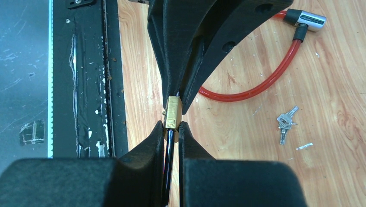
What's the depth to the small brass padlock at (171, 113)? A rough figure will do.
Roughly 130 millimetres from the viewpoint.

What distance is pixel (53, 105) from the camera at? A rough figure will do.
Around 378 millimetres.

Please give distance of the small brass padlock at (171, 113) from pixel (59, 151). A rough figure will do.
They're about 334 millimetres apart.

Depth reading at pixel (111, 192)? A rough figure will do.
The camera is 42 millimetres from pixel (111, 192).

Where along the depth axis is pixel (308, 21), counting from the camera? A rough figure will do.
Estimated at 304 millimetres.

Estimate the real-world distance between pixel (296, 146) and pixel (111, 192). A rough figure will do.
I'd say 326 millimetres.

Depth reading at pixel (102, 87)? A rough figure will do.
That's 370 millimetres.

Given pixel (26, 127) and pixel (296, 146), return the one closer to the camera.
Pixel (296, 146), I think.

